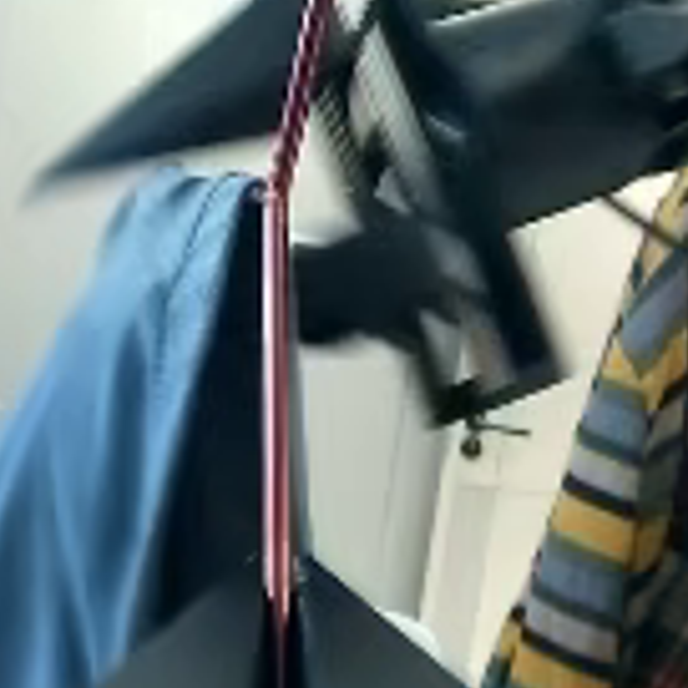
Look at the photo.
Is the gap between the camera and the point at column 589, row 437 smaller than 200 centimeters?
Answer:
yes
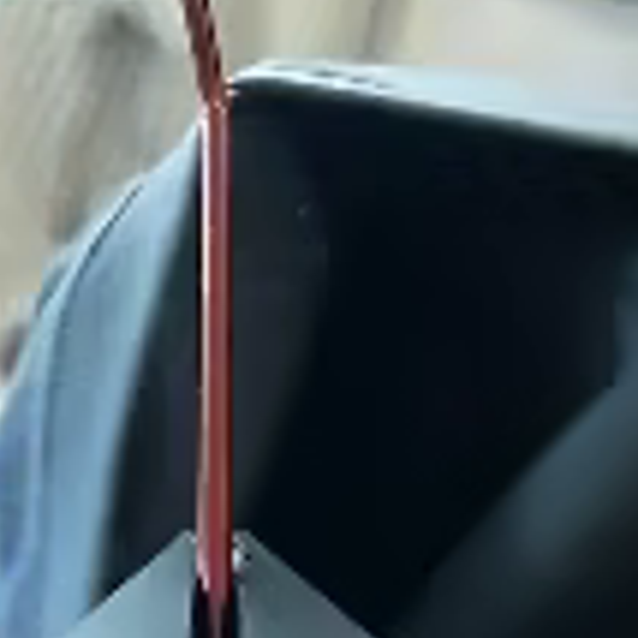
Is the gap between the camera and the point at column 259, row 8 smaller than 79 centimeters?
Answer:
no
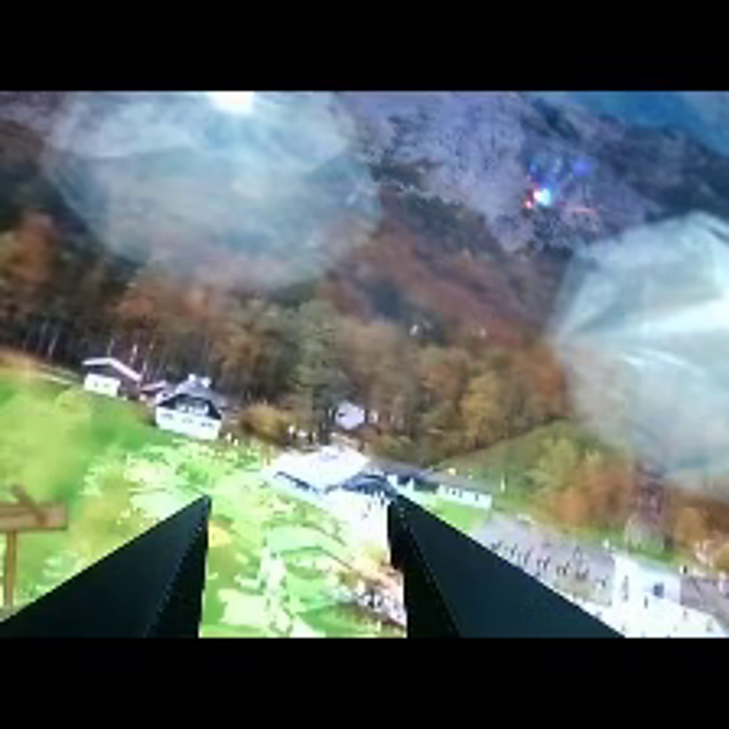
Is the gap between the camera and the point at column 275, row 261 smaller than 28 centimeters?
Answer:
no
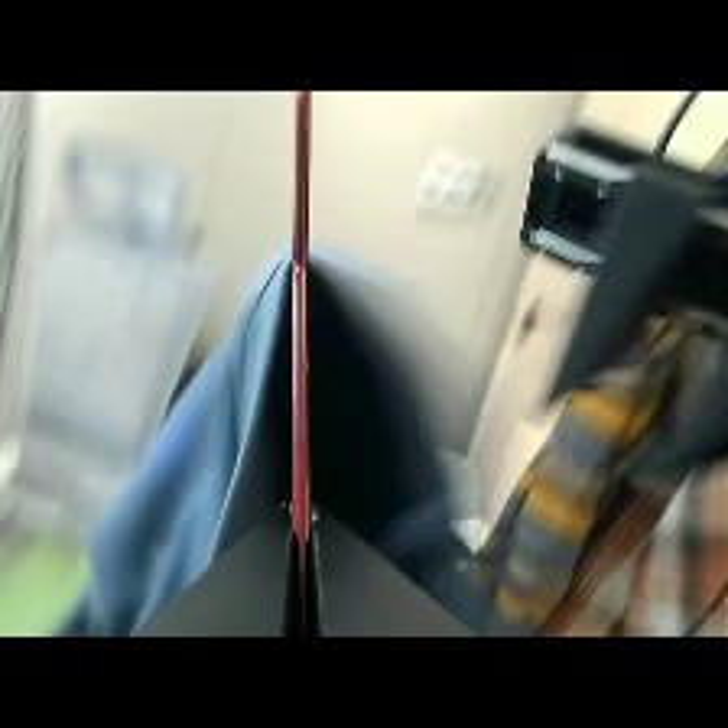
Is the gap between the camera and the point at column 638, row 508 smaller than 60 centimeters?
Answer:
no
